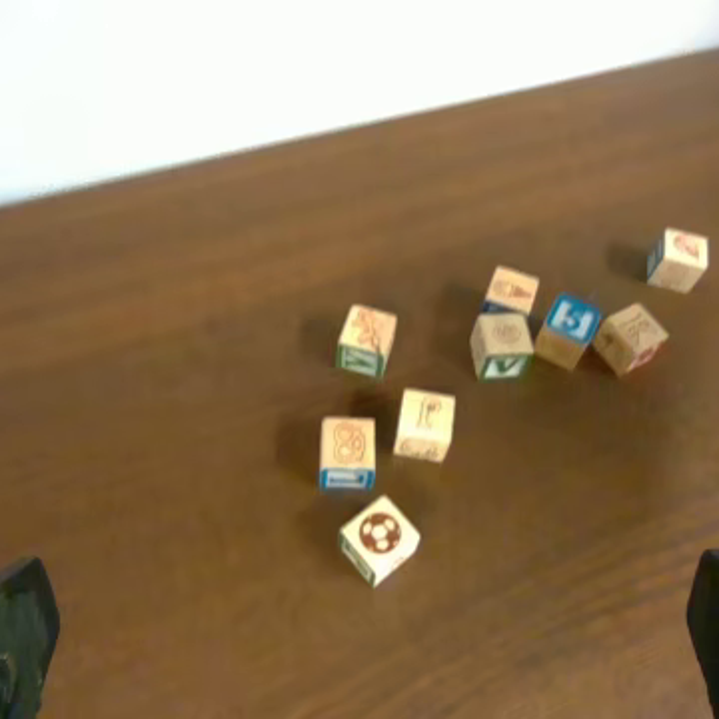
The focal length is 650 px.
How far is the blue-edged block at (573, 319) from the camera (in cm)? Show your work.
Actual span: about 3.1 cm
Opposite edges: (551, 308), (596, 330)
Span in the image = sqrt((596 - 551)^2 + (330 - 308)^2) = 50 px
Distance from the camera = focal length * actual span / span in the image = 650 * 3.1 / 50 = 40.3 cm
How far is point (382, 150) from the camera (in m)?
0.540
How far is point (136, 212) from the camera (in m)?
0.485
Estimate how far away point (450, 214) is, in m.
0.506
